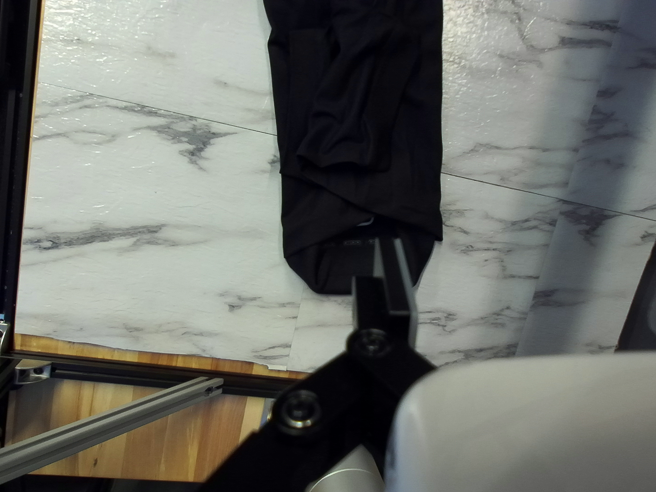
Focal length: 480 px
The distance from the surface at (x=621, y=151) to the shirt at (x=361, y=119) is 35.7 cm.
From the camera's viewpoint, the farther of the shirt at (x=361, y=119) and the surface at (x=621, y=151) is the surface at (x=621, y=151).
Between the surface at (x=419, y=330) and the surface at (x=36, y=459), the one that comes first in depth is the surface at (x=36, y=459).
